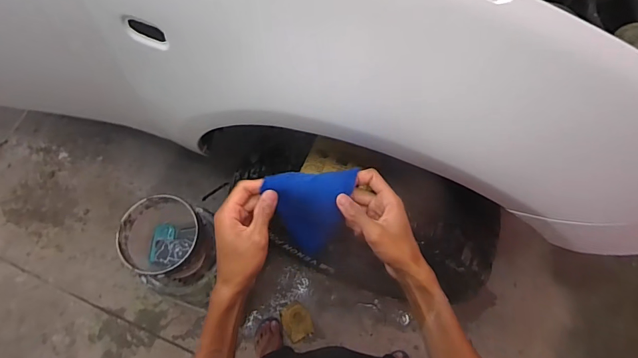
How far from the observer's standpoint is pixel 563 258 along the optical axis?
1.721m

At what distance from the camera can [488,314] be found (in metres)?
1.576

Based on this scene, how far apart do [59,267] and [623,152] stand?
1.935m

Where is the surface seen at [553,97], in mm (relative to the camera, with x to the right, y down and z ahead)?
(315, -110, 510)

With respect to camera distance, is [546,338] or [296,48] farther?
[546,338]

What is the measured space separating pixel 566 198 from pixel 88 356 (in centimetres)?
172.3

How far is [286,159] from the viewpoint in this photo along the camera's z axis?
96.0cm

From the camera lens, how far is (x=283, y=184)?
0.466 m

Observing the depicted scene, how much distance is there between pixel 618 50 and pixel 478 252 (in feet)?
1.939

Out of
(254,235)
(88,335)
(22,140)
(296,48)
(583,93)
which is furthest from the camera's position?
(22,140)

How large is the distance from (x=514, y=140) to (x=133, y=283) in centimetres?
158.5

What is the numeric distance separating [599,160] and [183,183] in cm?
151.2

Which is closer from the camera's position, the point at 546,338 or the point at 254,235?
the point at 254,235

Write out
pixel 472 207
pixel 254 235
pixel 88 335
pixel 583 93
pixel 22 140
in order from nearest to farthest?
pixel 254 235, pixel 583 93, pixel 472 207, pixel 88 335, pixel 22 140

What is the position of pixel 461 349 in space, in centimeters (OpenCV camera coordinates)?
(16.6, 19.8, 44.5)

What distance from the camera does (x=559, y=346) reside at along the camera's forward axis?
154.5cm

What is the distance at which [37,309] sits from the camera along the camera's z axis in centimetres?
156.0

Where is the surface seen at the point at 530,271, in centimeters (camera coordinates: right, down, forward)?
(90.5, 39.7, 162.8)

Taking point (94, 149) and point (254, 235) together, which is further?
point (94, 149)

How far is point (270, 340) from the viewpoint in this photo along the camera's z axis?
1.502 meters

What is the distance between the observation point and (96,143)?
1.858 meters

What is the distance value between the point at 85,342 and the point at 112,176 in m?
0.715

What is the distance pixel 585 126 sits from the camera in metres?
0.532
